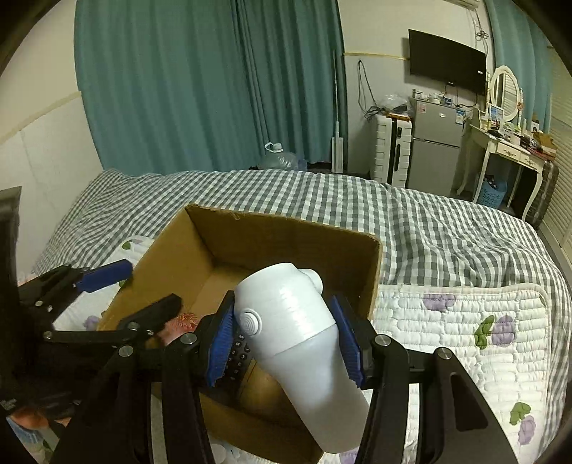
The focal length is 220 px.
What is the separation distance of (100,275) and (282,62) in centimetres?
217.2

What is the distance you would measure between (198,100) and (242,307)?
5.296 ft

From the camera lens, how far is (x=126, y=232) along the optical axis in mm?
376

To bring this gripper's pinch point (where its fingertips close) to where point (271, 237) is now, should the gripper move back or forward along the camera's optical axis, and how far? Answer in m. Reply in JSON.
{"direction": "forward", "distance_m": 0.099}

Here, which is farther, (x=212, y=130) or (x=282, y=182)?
(x=212, y=130)

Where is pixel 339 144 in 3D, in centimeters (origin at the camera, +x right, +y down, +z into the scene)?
(50.6, -89.7, 190.0)

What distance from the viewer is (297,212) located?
0.35 meters

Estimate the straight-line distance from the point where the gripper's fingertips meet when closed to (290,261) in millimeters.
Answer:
117

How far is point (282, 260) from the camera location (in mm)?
250

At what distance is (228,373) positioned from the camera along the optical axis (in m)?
0.20

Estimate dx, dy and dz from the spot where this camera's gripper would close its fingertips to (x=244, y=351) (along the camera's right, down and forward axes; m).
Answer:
(-0.045, 0.083, 0.084)

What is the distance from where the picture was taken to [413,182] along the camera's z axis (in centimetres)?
147.0

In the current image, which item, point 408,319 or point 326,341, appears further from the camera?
point 408,319

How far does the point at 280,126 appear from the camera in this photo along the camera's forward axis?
1987mm

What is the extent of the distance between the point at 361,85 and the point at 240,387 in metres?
2.04

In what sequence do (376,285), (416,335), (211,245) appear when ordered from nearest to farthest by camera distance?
(376,285) → (416,335) → (211,245)

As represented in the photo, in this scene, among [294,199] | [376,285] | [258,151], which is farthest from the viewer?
[258,151]

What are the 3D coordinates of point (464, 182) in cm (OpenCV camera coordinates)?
(159.6, -50.9, 143.5)

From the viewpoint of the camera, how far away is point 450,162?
125.5cm

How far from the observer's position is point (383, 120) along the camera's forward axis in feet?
4.08

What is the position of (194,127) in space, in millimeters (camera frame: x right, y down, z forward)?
(-615, -761, 1269)

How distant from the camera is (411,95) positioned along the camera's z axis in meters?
1.31

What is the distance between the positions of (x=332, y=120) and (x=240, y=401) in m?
2.11

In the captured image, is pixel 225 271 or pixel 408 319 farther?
pixel 225 271

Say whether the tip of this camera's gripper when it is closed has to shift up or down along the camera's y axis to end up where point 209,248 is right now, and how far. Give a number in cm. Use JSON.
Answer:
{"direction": "up", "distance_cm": 2.5}

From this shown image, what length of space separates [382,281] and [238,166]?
184.2 centimetres

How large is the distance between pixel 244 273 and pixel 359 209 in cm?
20.7
